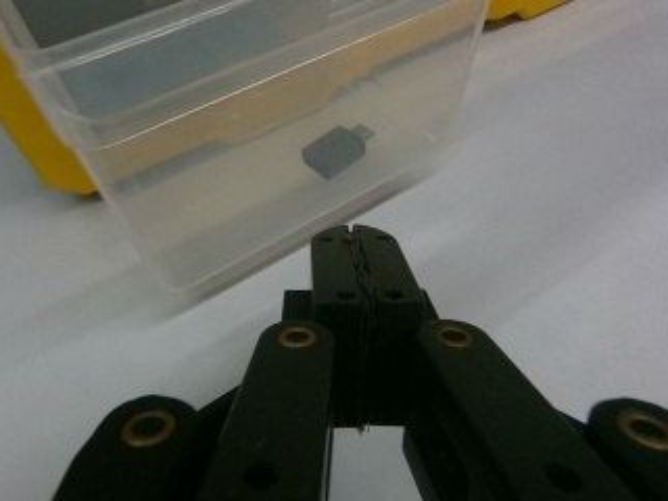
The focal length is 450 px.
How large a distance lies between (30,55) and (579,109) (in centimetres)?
22.5

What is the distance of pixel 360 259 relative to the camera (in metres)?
0.093

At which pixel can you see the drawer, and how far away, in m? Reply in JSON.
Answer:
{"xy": [239, 126], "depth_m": 0.105}

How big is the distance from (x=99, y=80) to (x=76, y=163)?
0.115 m

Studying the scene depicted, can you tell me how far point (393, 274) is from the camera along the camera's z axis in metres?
0.086

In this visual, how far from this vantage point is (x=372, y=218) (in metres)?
0.182

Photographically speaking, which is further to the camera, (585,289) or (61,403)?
(585,289)

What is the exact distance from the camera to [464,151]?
0.203m

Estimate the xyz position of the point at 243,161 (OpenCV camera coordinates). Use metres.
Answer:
(-0.023, -0.023, 0.115)

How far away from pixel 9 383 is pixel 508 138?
21.7 centimetres

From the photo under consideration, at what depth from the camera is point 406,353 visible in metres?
0.079

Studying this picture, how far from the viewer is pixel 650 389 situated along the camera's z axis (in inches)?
5.55

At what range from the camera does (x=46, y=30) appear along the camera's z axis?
0.136 metres

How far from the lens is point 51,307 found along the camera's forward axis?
0.517 feet

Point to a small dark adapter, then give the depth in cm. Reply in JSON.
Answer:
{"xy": [335, 153], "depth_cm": 13.9}

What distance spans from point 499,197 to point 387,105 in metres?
0.073

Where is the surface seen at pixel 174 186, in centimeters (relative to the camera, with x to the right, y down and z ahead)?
(-3.8, -1.5, 10.7)

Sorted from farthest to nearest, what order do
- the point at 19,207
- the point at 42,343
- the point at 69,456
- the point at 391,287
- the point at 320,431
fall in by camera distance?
the point at 19,207 → the point at 42,343 → the point at 69,456 → the point at 391,287 → the point at 320,431

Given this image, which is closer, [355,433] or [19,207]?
[355,433]
